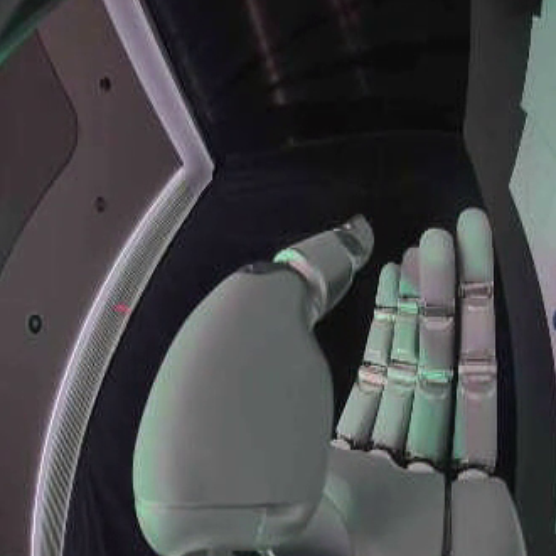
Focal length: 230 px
From where the picture was taken, the spot at <147, 263> is about 124 centimeters away.
From where the picture was taken, the spot at <179, 179> is about 134 centimeters away.
From where the picture was taken, the spot at <267, 221> is about 96 centimeters away.
From where the picture was taken, the spot at <211, 122> is about 129 centimeters away.
From where the picture was taken, the spot at <388, 165> is about 80 centimeters away.
